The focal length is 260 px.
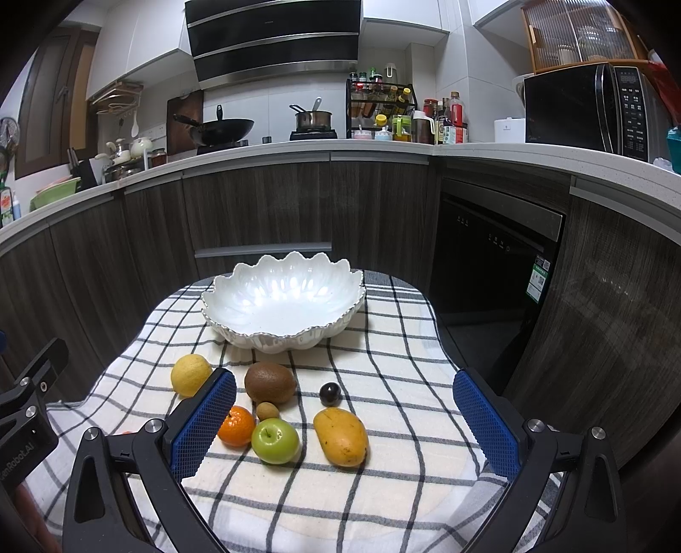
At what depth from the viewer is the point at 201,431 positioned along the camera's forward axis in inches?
2.85

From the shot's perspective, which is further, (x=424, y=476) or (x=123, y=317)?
(x=123, y=317)

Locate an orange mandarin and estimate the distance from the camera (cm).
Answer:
[236, 426], 23.1 cm

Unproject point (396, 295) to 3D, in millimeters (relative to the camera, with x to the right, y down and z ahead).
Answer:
(107, 6, 538)

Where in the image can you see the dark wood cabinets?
[264, 204]

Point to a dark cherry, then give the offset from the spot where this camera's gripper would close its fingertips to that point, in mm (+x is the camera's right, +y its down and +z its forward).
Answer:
[330,393], offset (-18, 83, 167)

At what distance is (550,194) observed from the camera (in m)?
0.336

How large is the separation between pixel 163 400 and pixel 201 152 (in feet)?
3.730

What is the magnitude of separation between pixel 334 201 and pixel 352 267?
0.891 feet

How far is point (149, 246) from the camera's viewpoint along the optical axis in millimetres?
941

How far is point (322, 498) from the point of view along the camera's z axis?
193 millimetres

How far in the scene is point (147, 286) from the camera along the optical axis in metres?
1.037

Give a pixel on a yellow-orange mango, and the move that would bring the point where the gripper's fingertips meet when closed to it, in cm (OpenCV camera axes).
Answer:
(341, 437), offset (-0.4, 10.2, 9.6)

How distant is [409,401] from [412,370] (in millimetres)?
59

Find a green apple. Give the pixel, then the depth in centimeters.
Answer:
[274, 440], 21.4 centimeters

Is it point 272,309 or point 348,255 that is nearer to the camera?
point 272,309

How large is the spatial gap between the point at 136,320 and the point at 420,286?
137.2 cm

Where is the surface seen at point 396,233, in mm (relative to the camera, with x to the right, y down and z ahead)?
(201, -231, 982)

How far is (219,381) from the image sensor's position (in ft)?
0.305

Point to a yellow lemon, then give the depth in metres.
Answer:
[190, 374], 0.278 metres

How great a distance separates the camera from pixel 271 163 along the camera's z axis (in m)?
0.835

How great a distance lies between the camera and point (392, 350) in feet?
1.290
